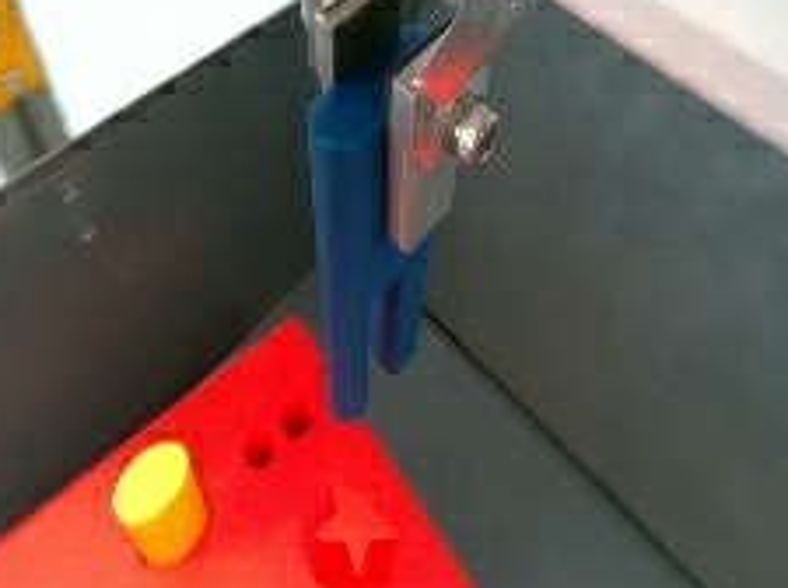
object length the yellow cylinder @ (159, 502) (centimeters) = 4.8
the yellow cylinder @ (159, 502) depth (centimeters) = 24.1
